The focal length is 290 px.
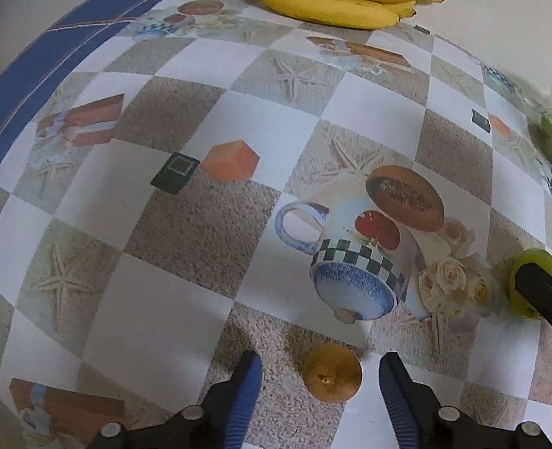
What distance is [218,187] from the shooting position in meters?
0.154

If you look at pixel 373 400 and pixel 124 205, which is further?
pixel 124 205

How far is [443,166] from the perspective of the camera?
6.81 inches

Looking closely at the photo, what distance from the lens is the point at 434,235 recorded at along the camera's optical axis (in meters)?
0.151

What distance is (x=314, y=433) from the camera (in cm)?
10.6

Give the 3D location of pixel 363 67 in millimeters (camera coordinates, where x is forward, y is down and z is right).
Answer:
(209, -135, 66)

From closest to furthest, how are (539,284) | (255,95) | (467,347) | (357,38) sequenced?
(539,284), (467,347), (255,95), (357,38)

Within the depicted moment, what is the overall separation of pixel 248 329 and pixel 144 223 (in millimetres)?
79

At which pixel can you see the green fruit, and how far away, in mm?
(546,262), 116 mm

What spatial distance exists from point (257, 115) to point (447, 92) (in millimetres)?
175

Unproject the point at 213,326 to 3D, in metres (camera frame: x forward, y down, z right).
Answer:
(0.126, 0.046, -0.030)

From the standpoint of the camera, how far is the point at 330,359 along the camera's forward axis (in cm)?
10.4

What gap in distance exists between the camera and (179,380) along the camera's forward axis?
0.114 meters

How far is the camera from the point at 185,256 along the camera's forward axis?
0.455 feet

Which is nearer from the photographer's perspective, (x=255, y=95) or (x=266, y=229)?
(x=266, y=229)

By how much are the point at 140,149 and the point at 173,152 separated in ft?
0.079

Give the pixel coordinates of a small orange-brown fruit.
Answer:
(332, 378)

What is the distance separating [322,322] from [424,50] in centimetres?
29.9

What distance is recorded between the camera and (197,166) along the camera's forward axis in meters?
0.159
